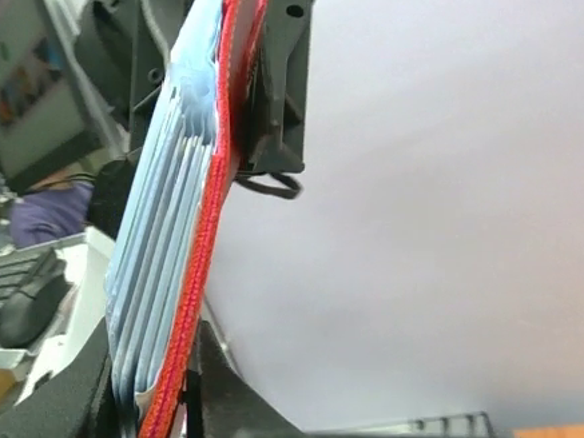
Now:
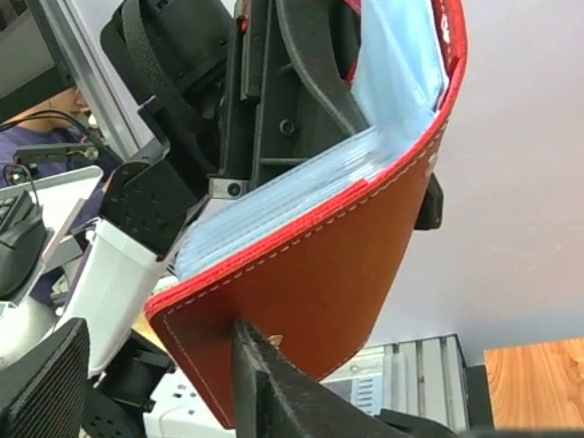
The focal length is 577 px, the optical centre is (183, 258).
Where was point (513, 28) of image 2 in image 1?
[528, 103]
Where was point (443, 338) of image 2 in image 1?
[471, 417]
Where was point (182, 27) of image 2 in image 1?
moved
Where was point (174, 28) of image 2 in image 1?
moved
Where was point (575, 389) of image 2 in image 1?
out of view
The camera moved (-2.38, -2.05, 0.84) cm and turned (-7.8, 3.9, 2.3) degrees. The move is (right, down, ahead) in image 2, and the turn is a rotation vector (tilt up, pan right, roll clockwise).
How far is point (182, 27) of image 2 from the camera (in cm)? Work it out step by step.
Same point in image 1: it moved, so can't triangulate
Depth ≈ 30.5 cm
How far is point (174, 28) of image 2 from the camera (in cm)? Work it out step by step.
Same point in image 1: it moved, so can't triangulate
Depth ≈ 30.6 cm
